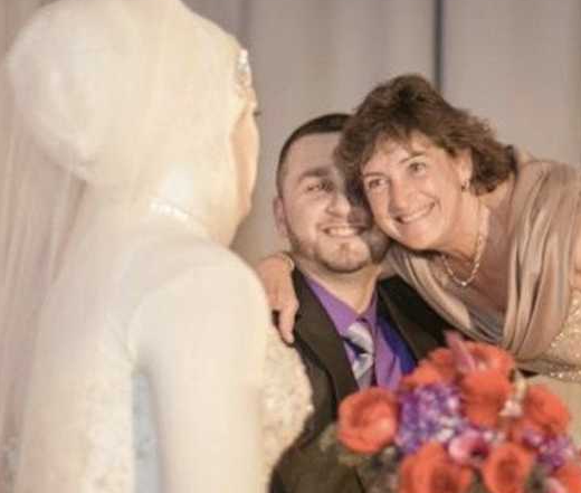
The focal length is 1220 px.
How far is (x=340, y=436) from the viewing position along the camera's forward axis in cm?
161

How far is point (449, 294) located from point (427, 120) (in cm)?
39

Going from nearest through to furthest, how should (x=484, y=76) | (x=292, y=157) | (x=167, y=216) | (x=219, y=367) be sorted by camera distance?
(x=219, y=367) → (x=167, y=216) → (x=292, y=157) → (x=484, y=76)

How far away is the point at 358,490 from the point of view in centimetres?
226

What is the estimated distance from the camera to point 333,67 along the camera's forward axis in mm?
3841

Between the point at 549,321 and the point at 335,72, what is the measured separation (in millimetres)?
1693

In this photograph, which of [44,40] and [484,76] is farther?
[484,76]

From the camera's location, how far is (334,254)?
8.65ft

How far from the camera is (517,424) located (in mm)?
1576

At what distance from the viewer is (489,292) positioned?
8.25 ft

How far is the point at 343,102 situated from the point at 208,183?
82.8 inches

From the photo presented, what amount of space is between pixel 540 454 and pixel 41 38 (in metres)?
0.91

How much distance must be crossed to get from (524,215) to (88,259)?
97 centimetres

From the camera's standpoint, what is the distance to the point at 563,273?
229 cm

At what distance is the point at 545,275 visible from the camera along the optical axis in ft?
7.52

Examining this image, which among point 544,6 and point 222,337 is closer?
point 222,337

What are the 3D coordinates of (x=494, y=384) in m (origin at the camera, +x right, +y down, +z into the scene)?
(0.27, 0.18, 1.58)

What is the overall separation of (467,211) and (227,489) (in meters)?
1.15

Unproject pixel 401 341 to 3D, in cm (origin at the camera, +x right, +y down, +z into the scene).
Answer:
(24, 21, 267)

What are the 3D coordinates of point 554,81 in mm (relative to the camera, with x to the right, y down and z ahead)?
(829, -520, 3792)

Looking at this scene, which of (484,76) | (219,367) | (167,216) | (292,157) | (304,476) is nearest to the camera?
(219,367)

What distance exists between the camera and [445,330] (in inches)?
105

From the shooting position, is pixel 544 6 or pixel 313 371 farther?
pixel 544 6
